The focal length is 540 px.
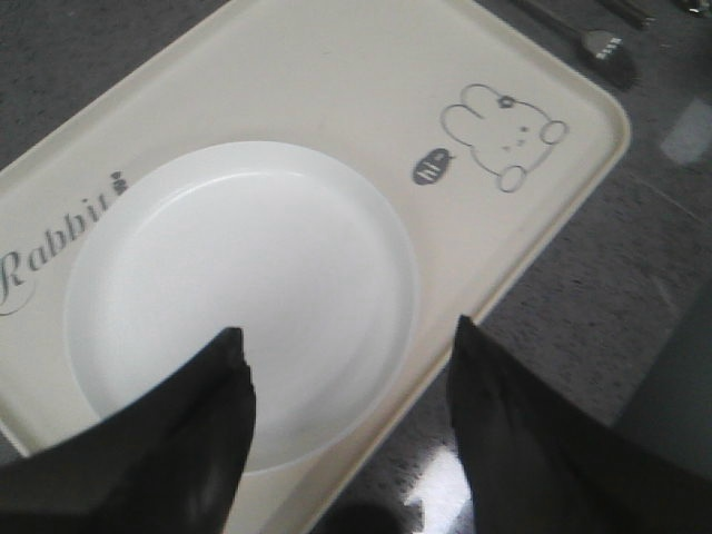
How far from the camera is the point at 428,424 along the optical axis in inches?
11.23

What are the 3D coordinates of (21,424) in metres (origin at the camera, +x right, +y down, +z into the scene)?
(-0.167, 0.091, 0.273)

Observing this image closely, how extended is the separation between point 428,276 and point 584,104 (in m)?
0.165

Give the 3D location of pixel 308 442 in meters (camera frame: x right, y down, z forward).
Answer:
(-0.024, 0.100, 0.275)

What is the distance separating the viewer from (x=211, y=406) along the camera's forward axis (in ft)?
0.295

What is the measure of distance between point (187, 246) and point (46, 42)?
0.185 m

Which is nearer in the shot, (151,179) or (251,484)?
(251,484)

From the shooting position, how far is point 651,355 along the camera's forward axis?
30.4 centimetres

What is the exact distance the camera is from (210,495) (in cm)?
9.0

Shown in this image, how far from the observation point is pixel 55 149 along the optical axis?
13.02 inches

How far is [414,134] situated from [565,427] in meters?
0.290

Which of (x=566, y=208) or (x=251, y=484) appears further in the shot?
(x=566, y=208)

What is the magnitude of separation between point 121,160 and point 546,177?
0.862 ft

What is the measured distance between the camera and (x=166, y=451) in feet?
0.238

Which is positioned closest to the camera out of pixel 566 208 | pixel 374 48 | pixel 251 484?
pixel 251 484

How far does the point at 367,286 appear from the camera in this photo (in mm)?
310

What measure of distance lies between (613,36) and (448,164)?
16.2 cm

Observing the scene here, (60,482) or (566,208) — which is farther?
(566,208)

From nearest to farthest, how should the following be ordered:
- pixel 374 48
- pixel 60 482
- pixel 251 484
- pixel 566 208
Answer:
pixel 60 482 → pixel 251 484 → pixel 566 208 → pixel 374 48

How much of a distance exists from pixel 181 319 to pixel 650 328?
0.260 m

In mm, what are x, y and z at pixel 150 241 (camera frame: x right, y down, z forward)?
(-117, 0, 312)

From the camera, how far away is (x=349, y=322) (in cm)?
30.2

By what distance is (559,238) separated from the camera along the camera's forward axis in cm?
32.8
